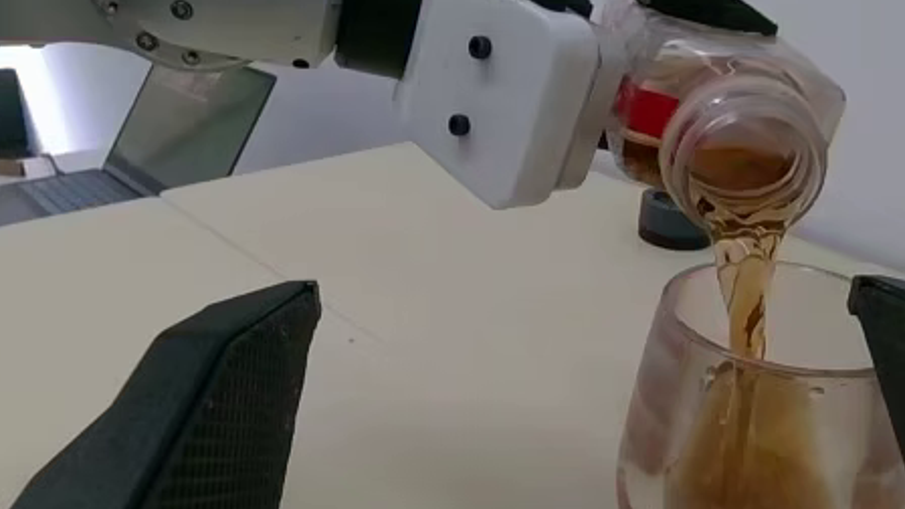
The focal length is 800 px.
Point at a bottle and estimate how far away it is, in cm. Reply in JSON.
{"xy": [726, 120], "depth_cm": 20.0}
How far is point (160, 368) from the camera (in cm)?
7.2
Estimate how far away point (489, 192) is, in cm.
20.4
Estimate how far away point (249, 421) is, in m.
0.077
